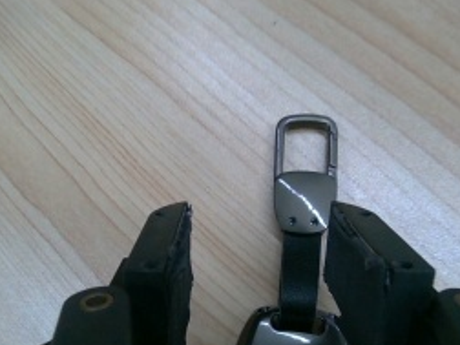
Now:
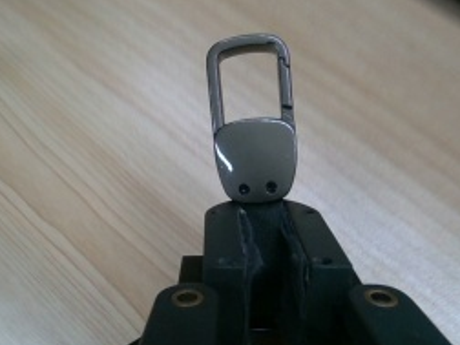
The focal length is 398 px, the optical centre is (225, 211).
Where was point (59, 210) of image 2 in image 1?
[45, 190]
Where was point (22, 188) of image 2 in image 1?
[6, 163]
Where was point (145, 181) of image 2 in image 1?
[143, 158]
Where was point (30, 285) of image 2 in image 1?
[10, 276]
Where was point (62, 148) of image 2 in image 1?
[51, 116]
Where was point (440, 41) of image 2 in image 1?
out of view
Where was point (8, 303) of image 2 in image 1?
out of view
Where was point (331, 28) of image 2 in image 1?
out of view
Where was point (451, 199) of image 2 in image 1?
out of view
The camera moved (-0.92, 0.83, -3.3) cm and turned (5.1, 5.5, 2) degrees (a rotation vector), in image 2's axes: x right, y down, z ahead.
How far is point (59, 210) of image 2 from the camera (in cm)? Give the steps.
Same point in image 1: (45, 190)
Lens distortion: small
Without the rotation = (45, 190) rotated by (-5.1, -5.5, -2) degrees = (-3, 233)
Shift in x = -3 − 59 = -62 px
Pixels from centre = -3 − 225 = -228 px
Depth = (focal length × move right − pixels from centre × move ahead) ÷ shift = (398 × (-0.92) − (-228) × (-3.3)) ÷ (-62) = (-366.16 − 752.4) ÷ (-62) = -1118.56 ÷ (-62) = 18.0 cm
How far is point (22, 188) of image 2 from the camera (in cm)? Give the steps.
Same point in image 1: (6, 163)
Lens distortion: small
Without the rotation = (6, 163) rotated by (-5.1, -5.5, -2) degrees = (-46, 206)
Shift in x = -46 − 22 = -68 px
Pixels from centre = -46 − 225 = -271 px
Depth = (focal length × move right − pixels from centre × move ahead) ÷ shift = (398 × (-0.92) − (-271) × (-3.3)) ÷ (-68) = (-366.16 − 894.3) ÷ (-68) = -1260.46 ÷ (-68) = 18.5 cm
